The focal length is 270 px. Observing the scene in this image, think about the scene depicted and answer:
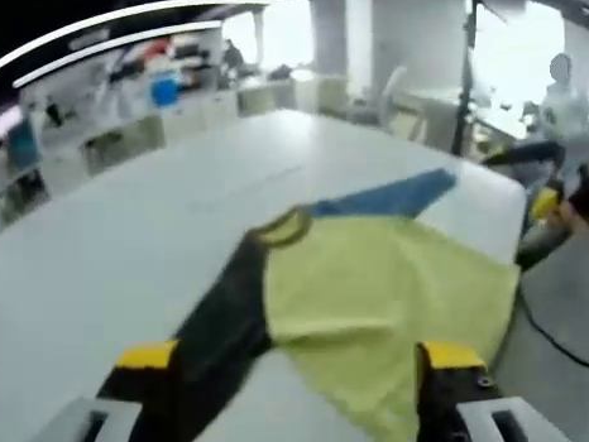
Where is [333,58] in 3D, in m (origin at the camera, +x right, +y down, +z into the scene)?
(0.631, -2.697, 3.852)

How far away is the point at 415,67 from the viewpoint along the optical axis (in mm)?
3782

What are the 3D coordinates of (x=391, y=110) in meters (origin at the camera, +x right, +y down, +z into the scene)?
(0.881, -1.021, 2.214)

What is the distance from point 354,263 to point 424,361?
31.8 centimetres

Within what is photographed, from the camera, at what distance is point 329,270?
0.399 meters

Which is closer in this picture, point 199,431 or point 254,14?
point 199,431

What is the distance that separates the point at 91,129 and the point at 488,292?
8.414ft

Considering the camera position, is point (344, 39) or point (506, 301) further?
point (344, 39)

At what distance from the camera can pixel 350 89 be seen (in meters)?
3.907

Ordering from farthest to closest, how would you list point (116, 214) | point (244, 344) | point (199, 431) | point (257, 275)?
point (116, 214) → point (257, 275) → point (244, 344) → point (199, 431)

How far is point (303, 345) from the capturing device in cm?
29.5

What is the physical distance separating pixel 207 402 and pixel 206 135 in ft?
3.264

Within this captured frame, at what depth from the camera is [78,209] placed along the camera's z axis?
0.615m

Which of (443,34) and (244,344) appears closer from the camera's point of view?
(244,344)

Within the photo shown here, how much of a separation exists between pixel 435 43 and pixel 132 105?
14.635ft

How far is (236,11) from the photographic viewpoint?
4219 mm

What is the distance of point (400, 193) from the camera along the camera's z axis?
57.8 centimetres

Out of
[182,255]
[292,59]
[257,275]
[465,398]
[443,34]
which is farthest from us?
[292,59]

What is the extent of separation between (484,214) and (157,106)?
251.0cm

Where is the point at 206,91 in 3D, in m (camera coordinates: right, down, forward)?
(-0.943, -1.404, 2.560)

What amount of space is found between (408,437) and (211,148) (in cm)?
93.9

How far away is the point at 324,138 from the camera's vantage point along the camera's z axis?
90.7 cm

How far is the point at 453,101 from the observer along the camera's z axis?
6.341ft
